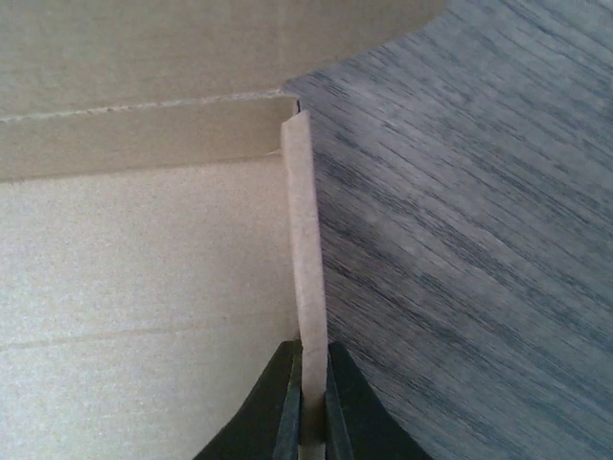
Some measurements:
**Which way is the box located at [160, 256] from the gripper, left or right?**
left

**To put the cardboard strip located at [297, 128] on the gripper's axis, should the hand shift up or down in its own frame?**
up

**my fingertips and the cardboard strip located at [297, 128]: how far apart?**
0.058m

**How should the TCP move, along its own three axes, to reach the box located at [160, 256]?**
0.040m to the left; 0.024m up; 0.014m forward

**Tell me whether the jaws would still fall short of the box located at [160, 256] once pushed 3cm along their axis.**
no

